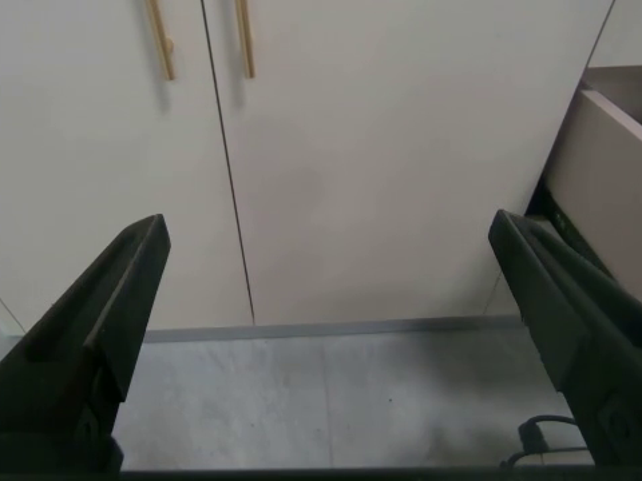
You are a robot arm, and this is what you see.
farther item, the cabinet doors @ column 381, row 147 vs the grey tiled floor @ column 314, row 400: The grey tiled floor
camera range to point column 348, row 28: 44.1 cm
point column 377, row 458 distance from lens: 71.0 cm
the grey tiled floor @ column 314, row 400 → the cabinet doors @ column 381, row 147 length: 46.6 cm
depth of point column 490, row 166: 57.6 cm
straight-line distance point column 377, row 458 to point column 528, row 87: 58.2 cm
